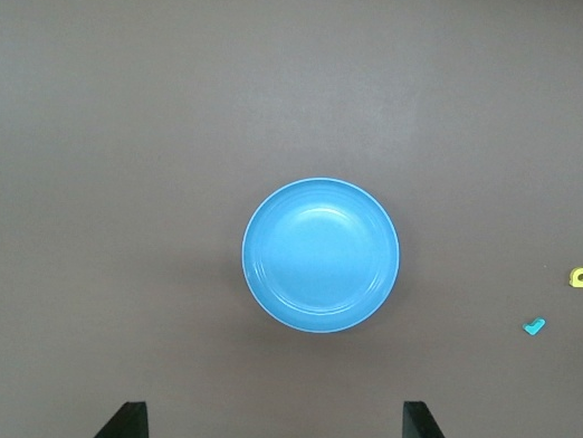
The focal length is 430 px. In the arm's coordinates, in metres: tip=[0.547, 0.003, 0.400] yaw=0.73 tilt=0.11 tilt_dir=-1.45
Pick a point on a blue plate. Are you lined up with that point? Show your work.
Blue plate: pixel (321, 247)
Where the gripper would land: (316, 239)
Offset right in the image ~ 0.007 m
Offset up in the image ~ -0.010 m
Image right, in the arm's axes = (cos(yaw), sin(yaw)) = (cos(0.73), sin(0.73)) = (0.745, 0.667)
Image up, in the arm's axes = (-sin(yaw), cos(yaw)) = (-0.667, 0.745)
Move = offset right * image right + offset up * image up = 0.007 * (0.745, 0.667) + (-0.010) * (-0.667, 0.745) = (0.012, -0.003) m
New position = tip + move = (0.547, 0.003) + (0.012, -0.003) = (0.559, 0.000) m
Distance to move = sqrt(0.012**2 + (-0.003)**2) = 0.012 m
Lined up (within 0.02 m)? 0.012 < 0.02, so yes
